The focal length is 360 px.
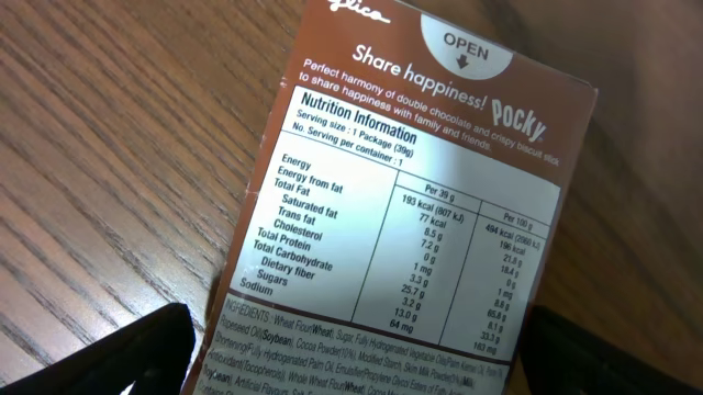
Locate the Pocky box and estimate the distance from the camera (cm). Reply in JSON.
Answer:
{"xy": [441, 188], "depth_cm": 8.6}

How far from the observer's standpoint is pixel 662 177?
12.2 centimetres

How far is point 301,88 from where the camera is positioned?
0.083m

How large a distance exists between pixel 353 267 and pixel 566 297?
0.079m

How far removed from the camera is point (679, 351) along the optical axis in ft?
0.390

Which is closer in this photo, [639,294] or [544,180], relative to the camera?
[544,180]

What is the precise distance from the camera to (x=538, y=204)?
0.293ft

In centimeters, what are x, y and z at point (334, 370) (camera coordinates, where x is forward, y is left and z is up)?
(8.4, 0.5, -4.0)

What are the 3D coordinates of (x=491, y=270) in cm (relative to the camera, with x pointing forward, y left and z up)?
(8.8, -3.4, -1.8)

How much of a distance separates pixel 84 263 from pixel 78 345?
24 millimetres

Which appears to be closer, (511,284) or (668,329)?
(511,284)

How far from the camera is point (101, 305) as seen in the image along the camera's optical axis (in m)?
0.106

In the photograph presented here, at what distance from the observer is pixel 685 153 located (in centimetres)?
12.3

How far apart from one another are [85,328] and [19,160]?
0.054 metres

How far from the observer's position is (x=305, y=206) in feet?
0.273

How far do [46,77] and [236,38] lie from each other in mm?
59

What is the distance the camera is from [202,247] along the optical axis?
4.30 inches
